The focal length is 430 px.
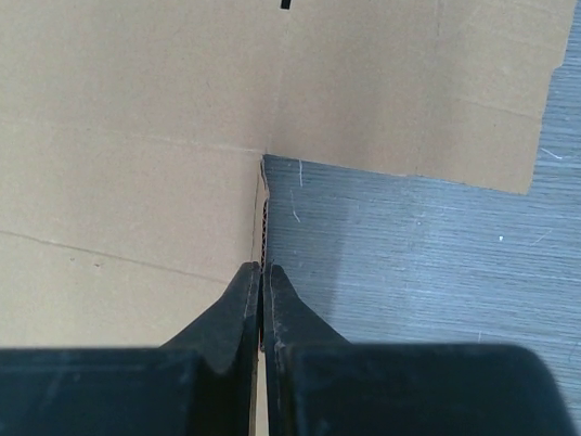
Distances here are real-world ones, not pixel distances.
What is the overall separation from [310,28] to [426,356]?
0.733ft

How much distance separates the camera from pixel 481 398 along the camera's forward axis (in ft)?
0.11

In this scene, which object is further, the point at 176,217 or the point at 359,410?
the point at 176,217

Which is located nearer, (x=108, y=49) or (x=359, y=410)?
(x=359, y=410)

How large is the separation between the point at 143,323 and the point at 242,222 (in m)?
0.09

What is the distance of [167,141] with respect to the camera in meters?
0.24

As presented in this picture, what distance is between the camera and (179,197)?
0.25 metres

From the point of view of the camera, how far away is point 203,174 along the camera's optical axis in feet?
0.81

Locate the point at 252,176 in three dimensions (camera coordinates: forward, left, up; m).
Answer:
(0.245, 0.022, 0.024)

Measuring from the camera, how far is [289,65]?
0.23 meters

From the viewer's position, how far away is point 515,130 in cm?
23.7

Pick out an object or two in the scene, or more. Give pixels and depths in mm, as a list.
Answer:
- box (88,116): 246 mm

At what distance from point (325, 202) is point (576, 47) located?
0.504 feet

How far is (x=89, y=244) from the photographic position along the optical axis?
26.1cm

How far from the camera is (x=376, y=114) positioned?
0.24 metres

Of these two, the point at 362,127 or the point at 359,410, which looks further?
the point at 362,127

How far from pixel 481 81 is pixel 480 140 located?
0.03m

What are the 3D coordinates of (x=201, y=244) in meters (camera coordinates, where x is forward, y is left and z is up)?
(0.255, 0.054, -0.016)
